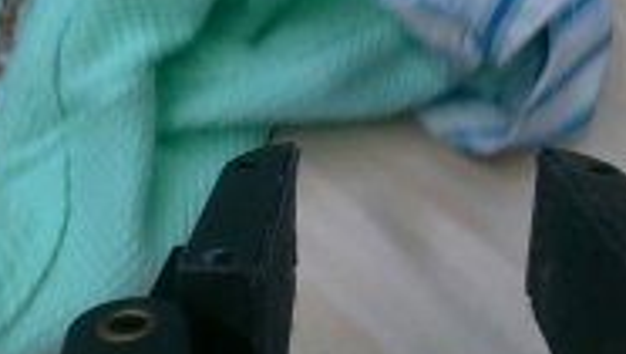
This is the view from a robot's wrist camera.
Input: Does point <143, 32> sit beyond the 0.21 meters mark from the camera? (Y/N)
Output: N
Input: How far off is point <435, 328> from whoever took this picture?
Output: roughly 0.154 meters
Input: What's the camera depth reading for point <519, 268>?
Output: roughly 0.159 meters
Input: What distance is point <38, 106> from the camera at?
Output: roughly 0.166 meters
